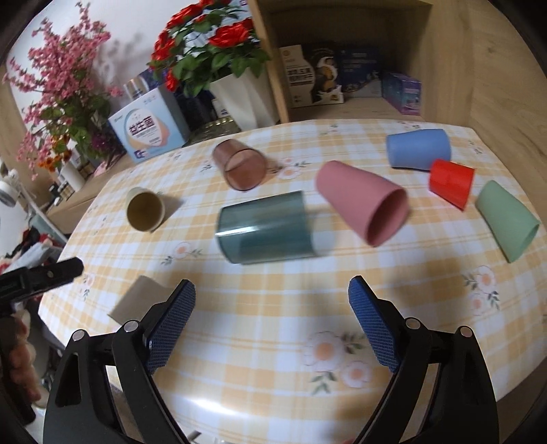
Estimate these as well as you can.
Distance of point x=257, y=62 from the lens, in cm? About 33.3 centimeters from the camera.
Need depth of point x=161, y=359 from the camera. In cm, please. Point x=161, y=359 sits about 6.7 centimeters away.
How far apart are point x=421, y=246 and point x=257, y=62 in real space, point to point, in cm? ~42.9 centimeters
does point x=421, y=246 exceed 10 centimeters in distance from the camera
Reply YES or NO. YES
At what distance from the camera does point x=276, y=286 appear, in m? I'd say 0.219 meters.
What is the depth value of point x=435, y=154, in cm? The depth is 23.3 centimeters.
